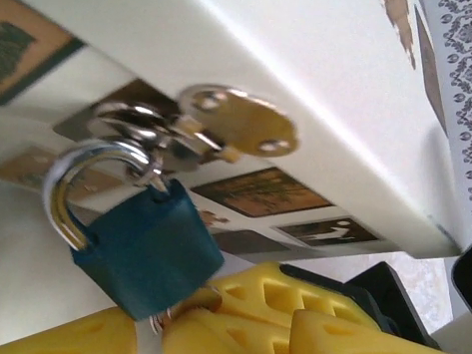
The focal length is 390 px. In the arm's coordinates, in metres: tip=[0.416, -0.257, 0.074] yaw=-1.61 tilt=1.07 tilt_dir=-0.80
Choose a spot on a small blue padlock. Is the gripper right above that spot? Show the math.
Small blue padlock: at (148, 247)
Going straight down, the gripper lands at: (214, 328)
Error right in the picture ≈ -0.028 m
Error up in the picture ≈ 0.017 m
Picture right, in the arm's axes = (cos(yaw), sin(yaw)) = (cos(-1.61), sin(-1.61)) = (-0.039, -0.999)
Picture up, in the arm's axes = (-sin(yaw), cos(yaw)) = (0.999, -0.039)
Move = error right × picture right + error up × picture up = -0.028 × (-0.039, -0.999) + 0.017 × (0.999, -0.039) = (0.018, 0.027) m
Goal = tip + move = (0.416, -0.257) + (0.018, 0.027) = (0.434, -0.230) m
Distance to move = √(0.018² + 0.027²) = 0.032 m
Lined up (within 0.02 m)? 0.032 ≥ 0.02, so no
